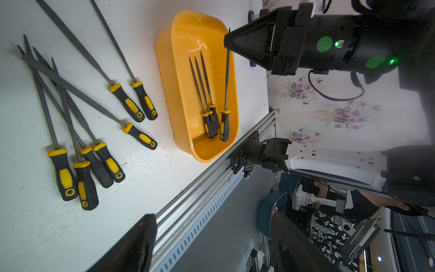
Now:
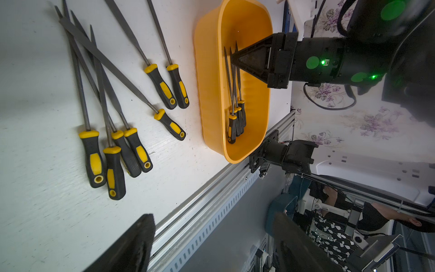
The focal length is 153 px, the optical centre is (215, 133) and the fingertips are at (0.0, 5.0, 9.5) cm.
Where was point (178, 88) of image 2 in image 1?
[145, 102]
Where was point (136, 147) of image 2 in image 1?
[106, 159]
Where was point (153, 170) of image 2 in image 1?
[127, 179]
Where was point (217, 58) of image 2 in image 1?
[175, 68]
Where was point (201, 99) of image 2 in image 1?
[169, 106]
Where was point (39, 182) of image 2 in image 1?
[11, 200]
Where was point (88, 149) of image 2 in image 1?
[57, 165]
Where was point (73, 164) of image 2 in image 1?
[44, 181]
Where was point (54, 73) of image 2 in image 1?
[20, 102]
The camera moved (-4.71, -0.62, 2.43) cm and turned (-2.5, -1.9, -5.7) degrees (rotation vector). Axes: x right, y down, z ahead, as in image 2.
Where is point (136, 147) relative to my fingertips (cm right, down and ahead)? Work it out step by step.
In image 1: (106, 159)
Lens distortion: small
With the camera's turn undone = (106, 159) rotated by (2.5, 1.9, 5.7) degrees = (112, 141)
Disparity in x = 112 - 136 = -24 px
Pixels from centre = 112 - 215 = -103 px
Depth = (focal length · move right - pixels from centre · move ahead) / disparity = (153 · (-4.71) - (-103) · 2.43) / (-24) = (-720.63 - (-250.29)) / (-24) = -470.34 / (-24) = 19.6 cm
Right of the camera ≈ -10.1 cm
Down from the camera ≈ 1.6 cm
From the fingertips = (right, down, depth) - fingertips = (-10.1, 1.6, 19.6) - (0.0, 5.0, 9.5) = (-10.1, -3.4, 10.1) cm
Between the fingers? no
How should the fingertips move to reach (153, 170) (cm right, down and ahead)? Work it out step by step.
In image 1: (127, 179)
Lens distortion: small
With the camera's turn undone = (127, 179) rotated by (2.5, 1.9, 5.7) degrees = (131, 163)
Disparity in x = 131 - 153 = -22 px
Pixels from centre = 131 - 215 = -84 px
Depth = (focal length · move right - pixels from centre · move ahead) / disparity = (153 · (-4.71) - (-84) · 2.43) / (-22) = (-720.63 - (-204.12)) / (-22) = -516.51 / (-22) = 23.5 cm
Right of the camera ≈ -9.5 cm
Down from the camera ≈ 5.3 cm
From the fingertips = (right, down, depth) - fingertips = (-9.5, 5.3, 23.5) - (0.0, 5.0, 9.5) = (-9.5, 0.3, 14.0) cm
Between the fingers? no
